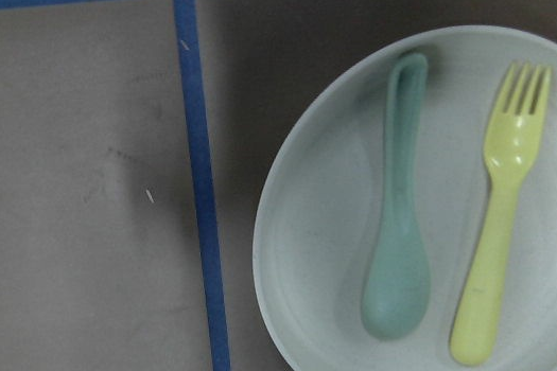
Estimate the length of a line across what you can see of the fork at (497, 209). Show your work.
True span ≈ 16.1 cm
Edge pixels: (467, 365), (527, 63)
Apparent span = sqrt((527 - 467)^2 + (365 - 63)^2) = 308 px
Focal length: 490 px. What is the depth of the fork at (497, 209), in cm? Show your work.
Depth = focal length * true span / apparent span = 490 * 16.1 / 308 = 25.6 cm
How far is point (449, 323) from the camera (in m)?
0.285
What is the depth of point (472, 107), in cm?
24.6
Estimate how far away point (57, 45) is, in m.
0.222
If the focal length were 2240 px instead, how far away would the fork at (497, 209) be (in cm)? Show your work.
Depth = focal length * true span / apparent span = 2240 * 16.1 / 308 = 117.1 cm
